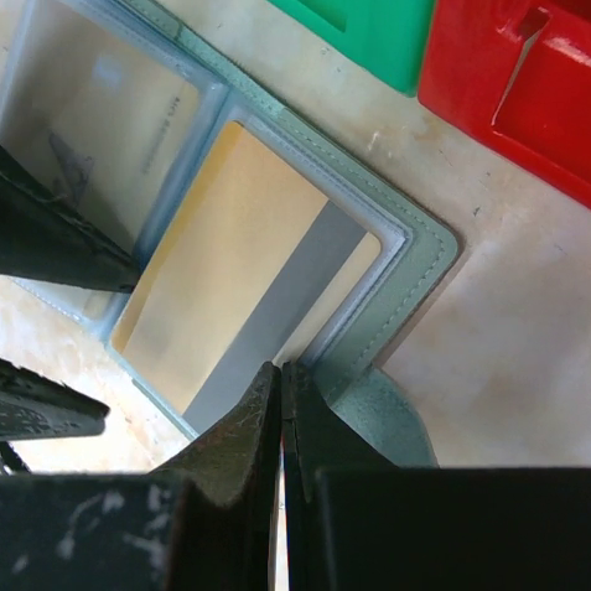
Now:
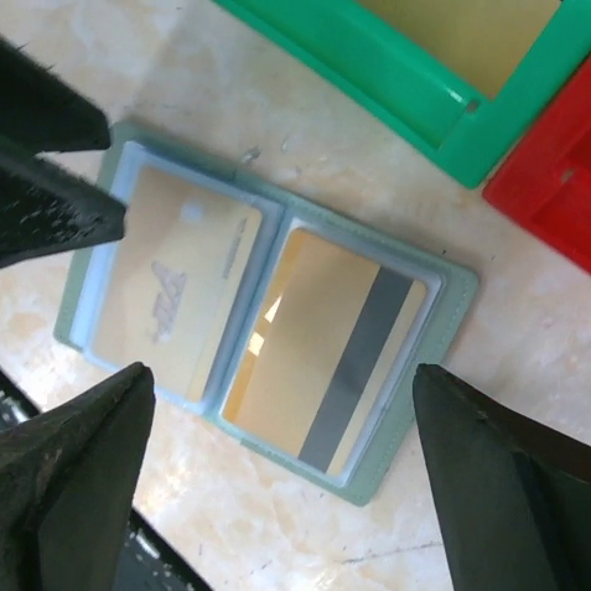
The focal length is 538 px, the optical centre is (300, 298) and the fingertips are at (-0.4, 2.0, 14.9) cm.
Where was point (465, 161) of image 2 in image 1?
[383, 46]
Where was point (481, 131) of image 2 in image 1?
out of view
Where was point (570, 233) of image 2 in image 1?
[550, 140]
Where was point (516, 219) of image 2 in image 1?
[477, 134]
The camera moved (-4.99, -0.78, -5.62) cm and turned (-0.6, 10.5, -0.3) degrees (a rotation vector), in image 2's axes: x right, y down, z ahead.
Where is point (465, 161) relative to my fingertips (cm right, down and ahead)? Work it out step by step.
Match in image 1: (383, 46)
Lens distortion: small
Corrected for the turn = (383, 46) rotated by (0.6, -10.5, 0.3) degrees = (285, 42)
Parallax in x = 285 - 465 = -180 px
Pixels from centre = 285 - 300 = -15 px
Depth = (focal length * move right - pixels from centre * move ahead) / parallax = (538 * (-4.99) - (-15) * (-5.62)) / (-180) = (-2684.62 - 84.3) / (-180) = -2768.92 / (-180) = 15.4 cm
Right of the camera = (x - centre x) * depth / focal length = (465 - 300) * 15.4 / 538 = 4.7 cm
Down from the camera = (y - centre y) * depth / focal length = (161 - 298) * 15.4 / 538 = -3.9 cm
From the fingertips = (right, down, depth) - fingertips = (4.7, -3.9, 15.4) - (-0.4, 2.0, 14.9) = (5.1, -5.9, 0.5) cm
Is that point where the fingertips would close? no
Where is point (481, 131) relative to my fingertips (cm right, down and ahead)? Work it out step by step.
Match in image 1: out of view, so can't triangulate
Depth by eye ≈ 14.0 cm
Right of the camera = (x - centre x) * depth / focal length = (481 - 300) * 14.0 / 538 = 4.7 cm
Down from the camera = (y - centre y) * depth / focal length = (131 - 298) * 14.0 / 538 = -4.3 cm
From the fingertips = (right, down, depth) - fingertips = (4.7, -4.3, 14.0) - (-0.4, 2.0, 14.9) = (5.1, -6.3, -0.9) cm
Is that point where the fingertips would close? no
